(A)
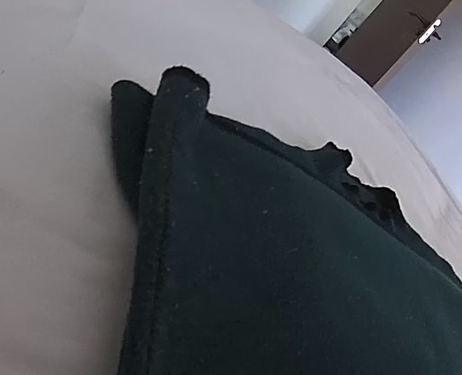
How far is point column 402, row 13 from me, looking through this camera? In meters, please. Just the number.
2.128
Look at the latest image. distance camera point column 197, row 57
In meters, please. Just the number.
0.430
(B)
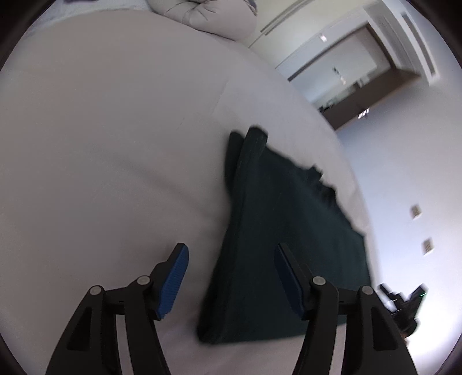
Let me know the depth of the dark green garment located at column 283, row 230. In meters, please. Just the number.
0.188
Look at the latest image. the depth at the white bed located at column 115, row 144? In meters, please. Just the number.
0.130
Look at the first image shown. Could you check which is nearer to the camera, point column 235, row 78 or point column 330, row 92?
point column 235, row 78
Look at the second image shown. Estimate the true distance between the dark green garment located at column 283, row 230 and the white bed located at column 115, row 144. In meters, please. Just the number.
0.194
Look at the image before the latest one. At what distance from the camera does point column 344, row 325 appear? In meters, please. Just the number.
0.201
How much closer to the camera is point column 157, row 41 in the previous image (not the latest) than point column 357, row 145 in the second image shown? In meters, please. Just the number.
1.142
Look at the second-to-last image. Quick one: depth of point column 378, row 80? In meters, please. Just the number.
2.120
